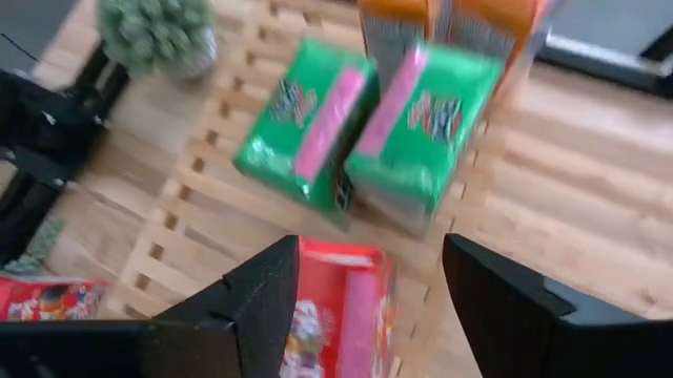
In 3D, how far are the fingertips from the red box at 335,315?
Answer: 1.5 in
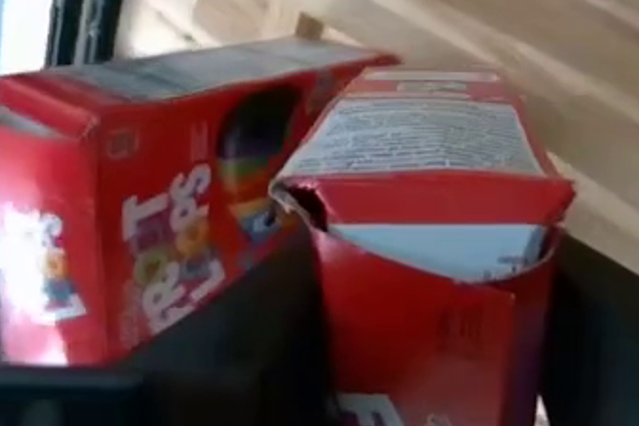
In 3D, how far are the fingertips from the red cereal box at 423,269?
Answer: 1.5 in
